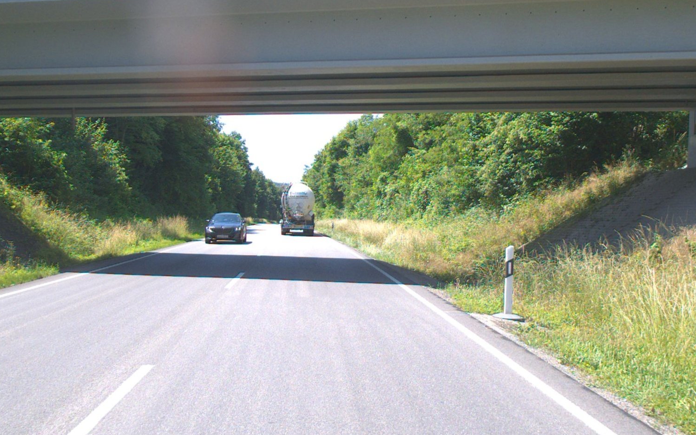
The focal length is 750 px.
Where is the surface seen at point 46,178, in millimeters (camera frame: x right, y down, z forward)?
(-13595, -1661, 33473)

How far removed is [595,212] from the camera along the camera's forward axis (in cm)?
2413

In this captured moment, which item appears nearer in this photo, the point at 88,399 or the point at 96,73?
the point at 88,399

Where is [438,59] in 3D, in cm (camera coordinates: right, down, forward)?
(218, -363, 1808)

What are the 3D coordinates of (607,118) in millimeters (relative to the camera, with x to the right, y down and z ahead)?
(9540, -3457, 27799)

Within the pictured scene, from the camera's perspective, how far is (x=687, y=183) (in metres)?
20.7

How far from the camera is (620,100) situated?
22708mm

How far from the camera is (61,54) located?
20.2m

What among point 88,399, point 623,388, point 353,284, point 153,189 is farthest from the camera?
point 153,189

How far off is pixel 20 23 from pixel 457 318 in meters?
15.5

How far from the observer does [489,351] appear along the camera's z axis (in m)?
8.57

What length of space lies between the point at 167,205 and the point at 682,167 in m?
51.3

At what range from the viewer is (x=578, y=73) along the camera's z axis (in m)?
19.7

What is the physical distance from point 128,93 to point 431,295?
487 inches

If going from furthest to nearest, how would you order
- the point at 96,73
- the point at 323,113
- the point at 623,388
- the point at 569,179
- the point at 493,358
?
the point at 569,179 > the point at 323,113 > the point at 96,73 > the point at 493,358 > the point at 623,388

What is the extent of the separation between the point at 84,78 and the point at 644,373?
17.1 meters

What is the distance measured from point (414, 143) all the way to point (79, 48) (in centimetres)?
3906

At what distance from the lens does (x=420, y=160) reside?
5397 cm

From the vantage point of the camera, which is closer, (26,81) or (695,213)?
(695,213)

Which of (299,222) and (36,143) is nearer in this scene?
(36,143)

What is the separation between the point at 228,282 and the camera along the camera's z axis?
54.3ft

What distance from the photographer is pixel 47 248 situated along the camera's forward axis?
28571mm

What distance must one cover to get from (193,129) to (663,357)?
61.2 metres
